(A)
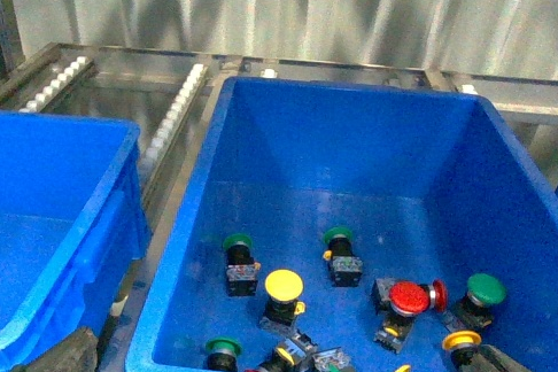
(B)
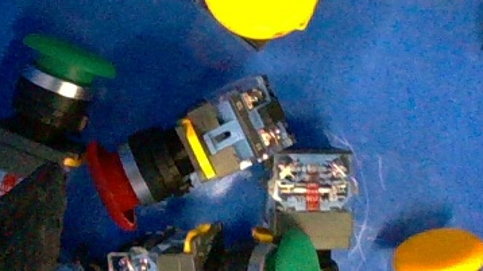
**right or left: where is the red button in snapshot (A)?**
right

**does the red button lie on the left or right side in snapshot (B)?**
left

